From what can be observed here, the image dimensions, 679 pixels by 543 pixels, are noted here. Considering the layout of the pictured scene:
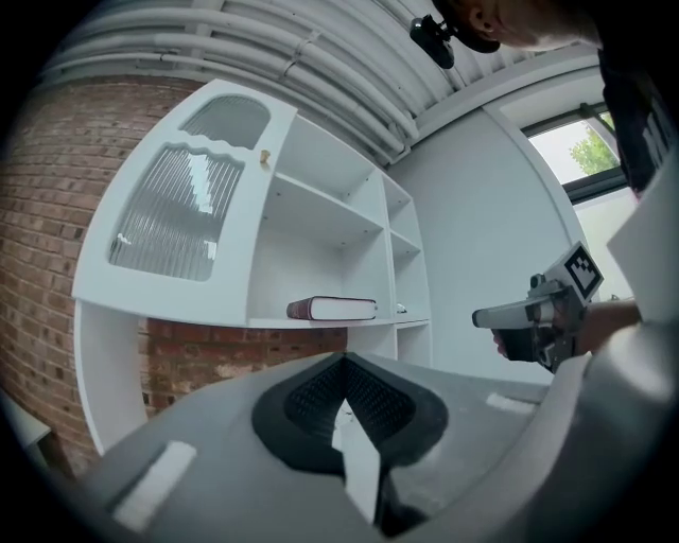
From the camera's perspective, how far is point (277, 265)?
1.689 ft

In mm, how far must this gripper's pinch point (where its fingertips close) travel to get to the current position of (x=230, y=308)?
192

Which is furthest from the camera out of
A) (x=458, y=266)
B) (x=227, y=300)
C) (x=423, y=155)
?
(x=423, y=155)

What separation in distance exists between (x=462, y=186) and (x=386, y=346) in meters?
1.081

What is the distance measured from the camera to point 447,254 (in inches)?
34.05

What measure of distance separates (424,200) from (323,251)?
89.6 centimetres

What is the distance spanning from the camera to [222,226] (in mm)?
219

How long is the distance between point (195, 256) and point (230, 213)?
8.9 centimetres

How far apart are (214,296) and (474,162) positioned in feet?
4.662

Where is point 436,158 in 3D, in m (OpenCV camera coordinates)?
(0.738, -0.879, 0.973)

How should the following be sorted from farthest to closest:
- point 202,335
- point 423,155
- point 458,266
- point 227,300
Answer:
1. point 423,155
2. point 458,266
3. point 202,335
4. point 227,300

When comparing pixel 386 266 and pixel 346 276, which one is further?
pixel 346 276

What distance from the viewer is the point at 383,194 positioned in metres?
0.591

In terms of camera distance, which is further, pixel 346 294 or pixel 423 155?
pixel 423 155

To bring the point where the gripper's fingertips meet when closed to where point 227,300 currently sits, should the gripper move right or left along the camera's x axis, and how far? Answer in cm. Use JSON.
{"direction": "left", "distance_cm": 17.3}

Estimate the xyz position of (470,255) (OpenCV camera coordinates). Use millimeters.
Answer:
(731, -97, 758)

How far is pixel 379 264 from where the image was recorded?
0.529 meters

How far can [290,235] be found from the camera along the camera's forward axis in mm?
562

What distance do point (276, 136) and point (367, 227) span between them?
0.382m

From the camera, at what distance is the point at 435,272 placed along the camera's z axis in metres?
0.907

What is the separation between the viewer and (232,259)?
0.717 feet

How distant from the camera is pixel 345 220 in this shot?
48.8cm

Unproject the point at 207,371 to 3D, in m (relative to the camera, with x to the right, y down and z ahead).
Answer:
(-0.410, 0.307, 0.359)

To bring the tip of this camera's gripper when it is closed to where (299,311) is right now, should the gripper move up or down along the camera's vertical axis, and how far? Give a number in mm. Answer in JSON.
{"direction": "down", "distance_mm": 30}

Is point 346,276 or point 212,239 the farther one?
point 346,276

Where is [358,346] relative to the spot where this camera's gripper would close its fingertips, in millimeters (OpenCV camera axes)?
(56, 225, 457)

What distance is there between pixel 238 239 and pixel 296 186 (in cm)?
20.2
